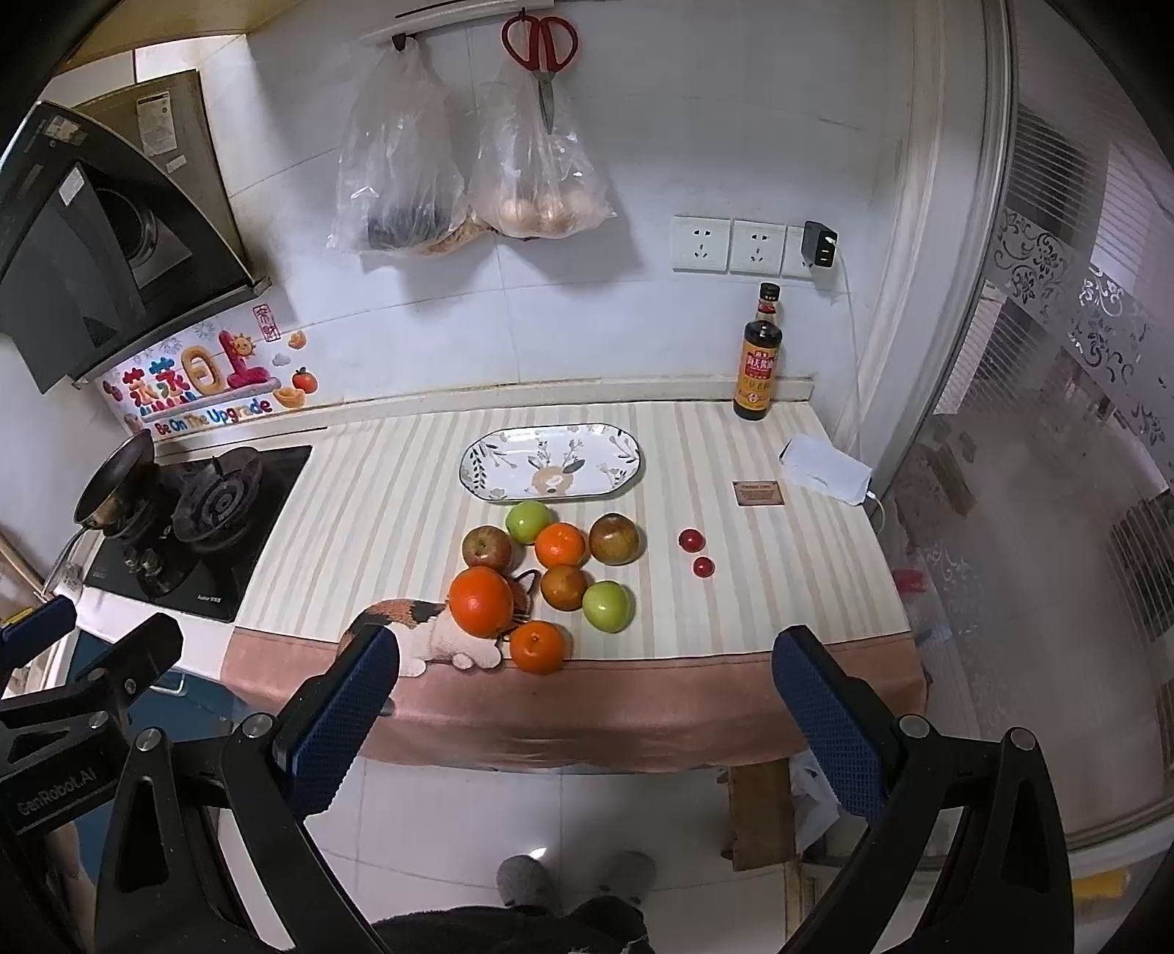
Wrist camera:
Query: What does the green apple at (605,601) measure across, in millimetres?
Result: 56
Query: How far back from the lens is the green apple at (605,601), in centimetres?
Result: 50.4
